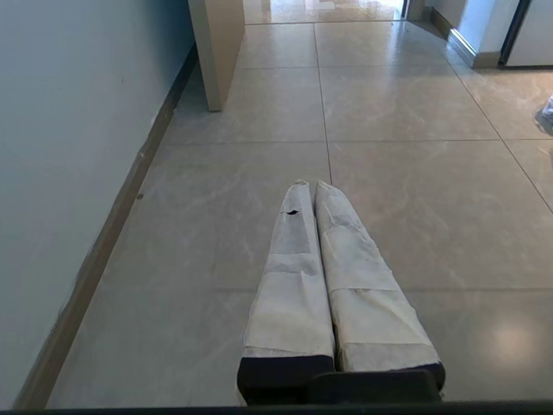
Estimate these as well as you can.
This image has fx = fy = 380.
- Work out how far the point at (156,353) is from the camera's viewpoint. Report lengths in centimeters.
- About 78.6 centimeters
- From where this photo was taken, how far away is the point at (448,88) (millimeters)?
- About 1578 millimeters
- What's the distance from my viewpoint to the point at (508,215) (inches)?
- About 40.8 inches
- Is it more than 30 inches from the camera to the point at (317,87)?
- Yes
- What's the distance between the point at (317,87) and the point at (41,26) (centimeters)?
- About 110.1 centimeters
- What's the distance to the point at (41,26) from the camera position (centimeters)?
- About 73.4 centimeters
